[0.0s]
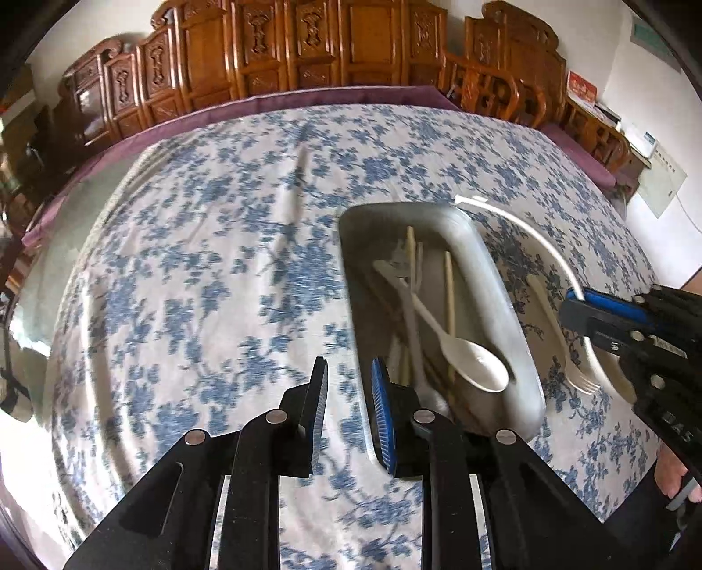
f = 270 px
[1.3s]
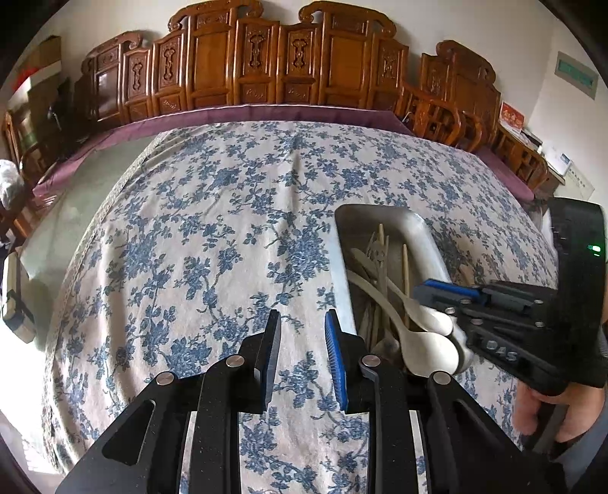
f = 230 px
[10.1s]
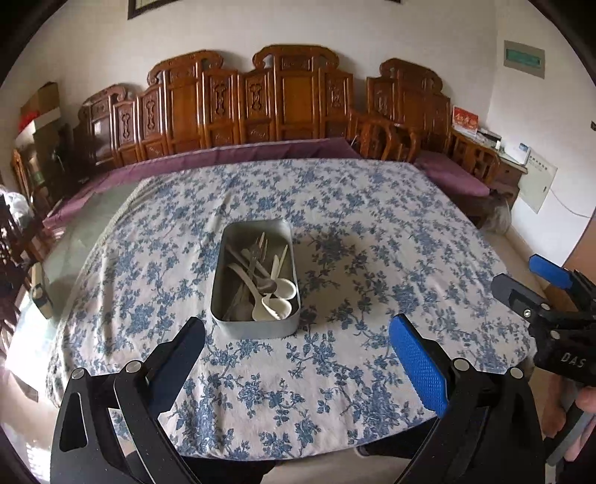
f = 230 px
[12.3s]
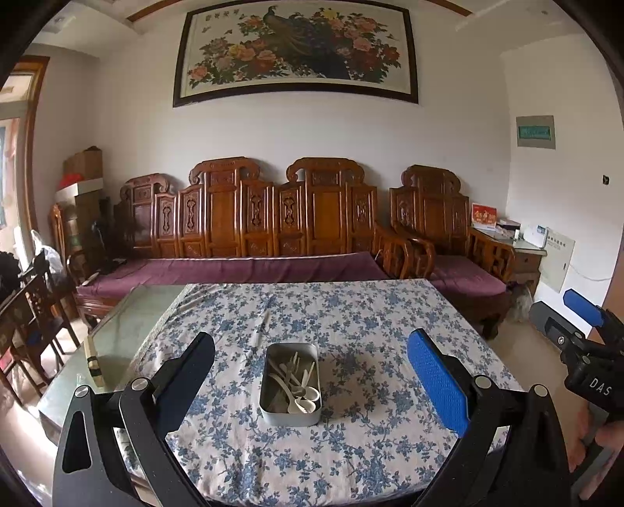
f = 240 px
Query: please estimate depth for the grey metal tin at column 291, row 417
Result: 38.8 cm
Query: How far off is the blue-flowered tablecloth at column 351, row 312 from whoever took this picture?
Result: 78.6 cm
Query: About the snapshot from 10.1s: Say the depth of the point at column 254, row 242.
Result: 43.9 cm
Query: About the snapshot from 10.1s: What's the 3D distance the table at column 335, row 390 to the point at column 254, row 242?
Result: 30.2 cm
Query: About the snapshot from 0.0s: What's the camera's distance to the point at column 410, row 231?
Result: 24.1 cm
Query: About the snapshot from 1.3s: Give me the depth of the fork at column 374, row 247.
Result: 27.8 cm
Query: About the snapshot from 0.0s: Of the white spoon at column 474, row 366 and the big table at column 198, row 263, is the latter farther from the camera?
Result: yes
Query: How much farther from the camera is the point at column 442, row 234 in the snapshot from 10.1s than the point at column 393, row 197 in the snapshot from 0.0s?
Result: 18.1 cm
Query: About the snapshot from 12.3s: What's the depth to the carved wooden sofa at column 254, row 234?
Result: 155.9 cm
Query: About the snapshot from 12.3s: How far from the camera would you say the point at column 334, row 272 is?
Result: 129.8 cm
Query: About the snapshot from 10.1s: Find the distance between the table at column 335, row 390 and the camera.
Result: 25.7 cm
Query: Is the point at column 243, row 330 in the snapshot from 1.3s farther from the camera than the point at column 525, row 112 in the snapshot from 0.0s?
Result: no
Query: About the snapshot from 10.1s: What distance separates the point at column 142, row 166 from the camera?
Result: 109.8 cm
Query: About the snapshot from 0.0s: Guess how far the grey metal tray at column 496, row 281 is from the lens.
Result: 18.7 cm
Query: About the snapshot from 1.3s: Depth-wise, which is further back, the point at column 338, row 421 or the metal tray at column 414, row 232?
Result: the metal tray at column 414, row 232
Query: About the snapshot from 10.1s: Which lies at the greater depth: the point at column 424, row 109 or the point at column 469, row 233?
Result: the point at column 424, row 109
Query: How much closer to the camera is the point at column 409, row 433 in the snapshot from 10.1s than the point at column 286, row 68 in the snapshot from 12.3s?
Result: 102.1 cm
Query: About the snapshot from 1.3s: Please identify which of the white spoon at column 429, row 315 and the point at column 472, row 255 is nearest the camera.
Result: the white spoon at column 429, row 315
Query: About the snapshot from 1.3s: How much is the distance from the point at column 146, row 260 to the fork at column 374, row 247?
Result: 29.7 cm
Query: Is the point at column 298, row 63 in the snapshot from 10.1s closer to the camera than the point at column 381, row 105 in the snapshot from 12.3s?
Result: yes
